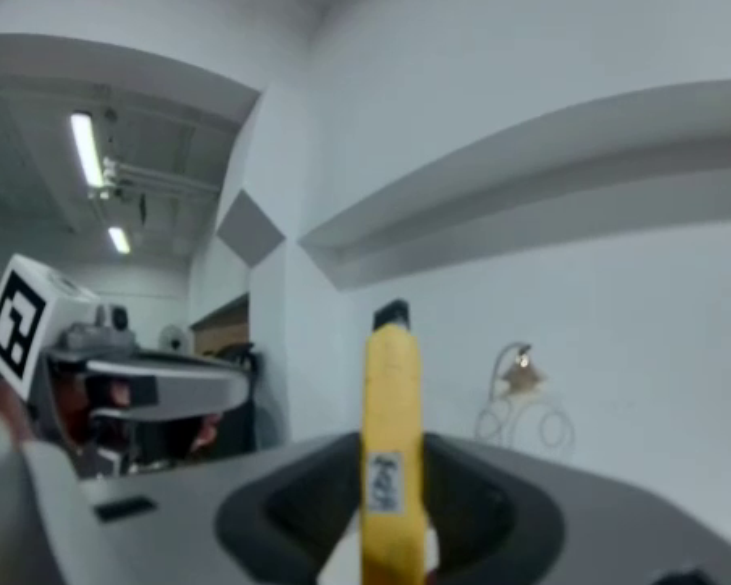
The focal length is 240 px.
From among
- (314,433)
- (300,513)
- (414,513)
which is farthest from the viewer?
(314,433)

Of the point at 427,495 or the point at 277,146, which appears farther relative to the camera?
the point at 277,146

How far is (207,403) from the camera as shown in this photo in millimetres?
126

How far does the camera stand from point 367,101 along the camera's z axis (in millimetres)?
577

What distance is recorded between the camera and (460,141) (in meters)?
0.366

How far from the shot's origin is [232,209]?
77.8cm

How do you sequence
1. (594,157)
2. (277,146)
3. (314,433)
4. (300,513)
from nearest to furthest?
(300,513) → (594,157) → (314,433) → (277,146)

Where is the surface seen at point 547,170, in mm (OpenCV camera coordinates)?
(356, -256, 388)

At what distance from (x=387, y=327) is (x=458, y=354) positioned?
0.437 metres

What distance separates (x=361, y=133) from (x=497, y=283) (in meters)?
0.496

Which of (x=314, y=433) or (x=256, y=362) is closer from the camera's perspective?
(x=314, y=433)

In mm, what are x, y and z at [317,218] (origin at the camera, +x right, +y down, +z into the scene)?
(-136, -208, 680)

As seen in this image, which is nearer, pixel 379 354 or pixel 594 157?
pixel 379 354

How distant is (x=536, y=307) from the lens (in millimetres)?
391

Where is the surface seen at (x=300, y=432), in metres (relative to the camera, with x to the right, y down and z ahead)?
(-0.208, 0.420, 0.663)

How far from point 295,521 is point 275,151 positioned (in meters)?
0.944

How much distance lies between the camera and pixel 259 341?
2.843 feet

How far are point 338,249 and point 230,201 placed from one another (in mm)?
421

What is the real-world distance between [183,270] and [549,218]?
20.449ft

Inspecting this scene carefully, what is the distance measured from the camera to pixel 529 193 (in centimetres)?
41.9

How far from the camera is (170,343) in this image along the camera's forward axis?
13.800 feet

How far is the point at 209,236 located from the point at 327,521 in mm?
3248

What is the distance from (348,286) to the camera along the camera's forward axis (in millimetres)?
811
